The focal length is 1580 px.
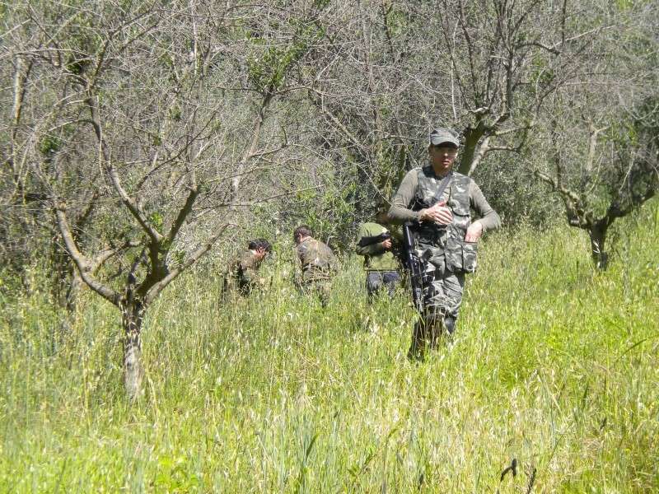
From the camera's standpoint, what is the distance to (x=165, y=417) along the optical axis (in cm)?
811

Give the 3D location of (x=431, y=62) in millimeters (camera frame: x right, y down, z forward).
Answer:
(981, -1776, 15219)

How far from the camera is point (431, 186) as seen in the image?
10.5 m

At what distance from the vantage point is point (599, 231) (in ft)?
57.8

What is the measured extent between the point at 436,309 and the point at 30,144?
284 cm

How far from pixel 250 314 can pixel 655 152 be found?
8330mm

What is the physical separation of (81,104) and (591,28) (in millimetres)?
7209

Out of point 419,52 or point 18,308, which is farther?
point 419,52

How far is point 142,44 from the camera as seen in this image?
9.34 meters

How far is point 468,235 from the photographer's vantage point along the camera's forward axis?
992 cm

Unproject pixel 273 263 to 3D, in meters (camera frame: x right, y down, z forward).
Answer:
(-0.61, 0.17, 17.12)

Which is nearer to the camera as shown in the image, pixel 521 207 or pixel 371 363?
pixel 371 363

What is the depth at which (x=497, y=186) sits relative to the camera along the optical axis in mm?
27359

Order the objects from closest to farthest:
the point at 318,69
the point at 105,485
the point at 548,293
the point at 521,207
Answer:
the point at 105,485, the point at 318,69, the point at 548,293, the point at 521,207

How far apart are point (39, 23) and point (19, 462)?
2.77 m

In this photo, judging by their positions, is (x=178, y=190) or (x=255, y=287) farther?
(x=255, y=287)

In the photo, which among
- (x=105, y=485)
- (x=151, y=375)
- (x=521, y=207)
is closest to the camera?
(x=105, y=485)

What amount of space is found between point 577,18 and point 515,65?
3.96ft

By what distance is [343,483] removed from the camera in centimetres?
605

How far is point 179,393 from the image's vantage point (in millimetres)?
9078

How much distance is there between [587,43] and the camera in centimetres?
1445

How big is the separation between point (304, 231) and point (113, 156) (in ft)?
25.8

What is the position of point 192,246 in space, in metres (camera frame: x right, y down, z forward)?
(-1.17, 0.00, 13.45)
